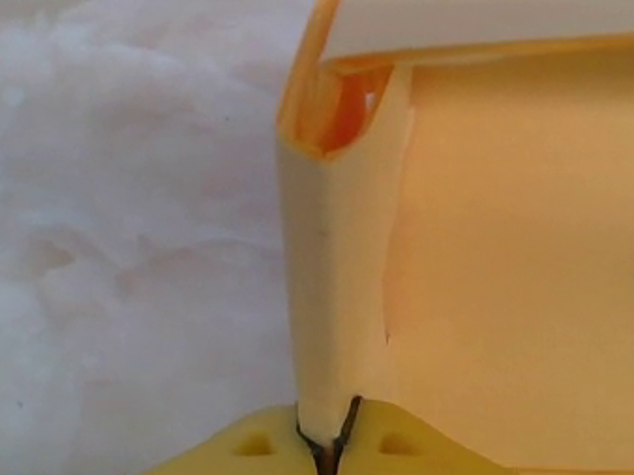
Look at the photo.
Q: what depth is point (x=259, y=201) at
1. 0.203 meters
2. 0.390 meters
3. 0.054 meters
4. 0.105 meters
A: 1
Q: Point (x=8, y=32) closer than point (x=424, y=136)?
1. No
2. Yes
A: 1
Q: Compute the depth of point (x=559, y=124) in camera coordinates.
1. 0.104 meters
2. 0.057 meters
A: 1
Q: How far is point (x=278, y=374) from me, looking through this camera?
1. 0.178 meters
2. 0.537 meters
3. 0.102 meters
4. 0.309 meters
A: 1
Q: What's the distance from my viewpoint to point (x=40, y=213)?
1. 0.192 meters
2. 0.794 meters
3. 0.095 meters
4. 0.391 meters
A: 1
